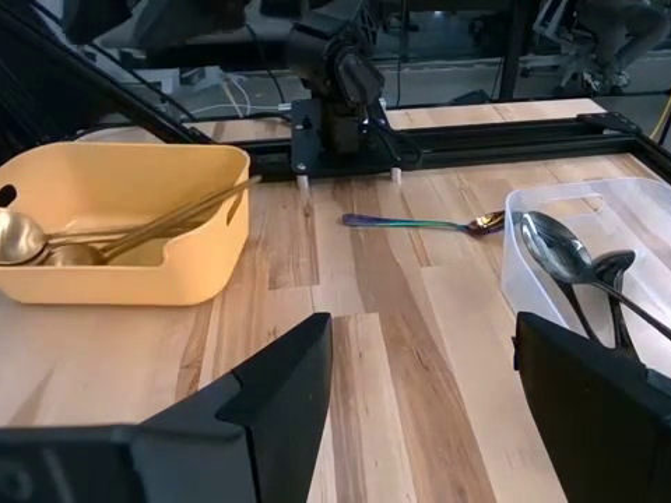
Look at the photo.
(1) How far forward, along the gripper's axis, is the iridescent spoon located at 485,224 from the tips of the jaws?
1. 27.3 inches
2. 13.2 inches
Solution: 2. 13.2 inches
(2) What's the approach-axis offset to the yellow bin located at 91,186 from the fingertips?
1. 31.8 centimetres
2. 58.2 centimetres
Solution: 1. 31.8 centimetres
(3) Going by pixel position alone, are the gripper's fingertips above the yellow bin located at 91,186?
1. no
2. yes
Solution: 1. no
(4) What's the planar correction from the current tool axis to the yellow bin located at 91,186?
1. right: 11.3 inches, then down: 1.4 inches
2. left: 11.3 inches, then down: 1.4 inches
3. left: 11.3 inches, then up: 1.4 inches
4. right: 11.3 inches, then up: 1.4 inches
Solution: 2. left: 11.3 inches, then down: 1.4 inches
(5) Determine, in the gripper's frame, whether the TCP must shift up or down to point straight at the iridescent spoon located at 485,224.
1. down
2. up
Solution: 1. down
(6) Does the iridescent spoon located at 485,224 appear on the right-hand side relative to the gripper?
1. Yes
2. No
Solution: 1. Yes
